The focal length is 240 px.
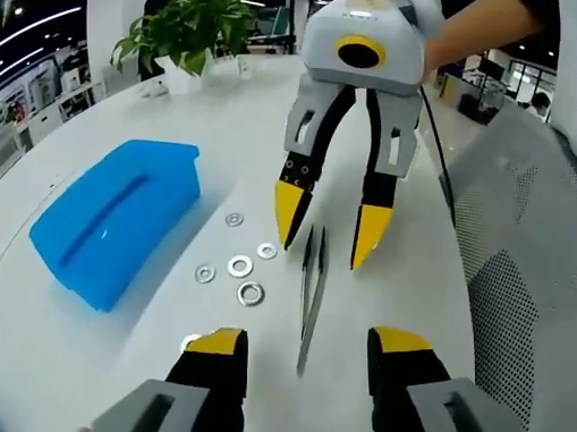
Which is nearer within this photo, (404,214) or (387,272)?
(387,272)

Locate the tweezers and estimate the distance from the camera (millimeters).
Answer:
(305, 341), 138 millimeters

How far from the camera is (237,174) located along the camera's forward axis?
273 mm

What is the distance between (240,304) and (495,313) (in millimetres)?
233

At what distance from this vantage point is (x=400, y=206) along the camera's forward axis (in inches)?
9.37

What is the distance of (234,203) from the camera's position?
9.18 inches

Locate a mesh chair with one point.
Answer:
(551, 290)

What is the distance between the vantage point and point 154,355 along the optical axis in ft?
0.40

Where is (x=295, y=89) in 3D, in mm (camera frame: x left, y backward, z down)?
(-14, -599, -352)

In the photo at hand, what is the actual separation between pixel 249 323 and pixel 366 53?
0.576 feet

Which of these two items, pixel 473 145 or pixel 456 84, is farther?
pixel 456 84

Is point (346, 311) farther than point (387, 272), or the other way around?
point (387, 272)

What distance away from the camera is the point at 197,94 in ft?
1.85

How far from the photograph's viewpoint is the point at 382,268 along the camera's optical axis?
181 millimetres

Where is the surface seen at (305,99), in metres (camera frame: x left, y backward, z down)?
(-0.011, -0.155, -0.082)

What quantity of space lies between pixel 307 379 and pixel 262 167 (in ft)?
0.76

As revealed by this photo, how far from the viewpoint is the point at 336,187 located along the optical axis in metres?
0.26

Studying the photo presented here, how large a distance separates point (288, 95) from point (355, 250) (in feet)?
1.62

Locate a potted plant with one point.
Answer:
[193,30]

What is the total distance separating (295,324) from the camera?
0.15 m
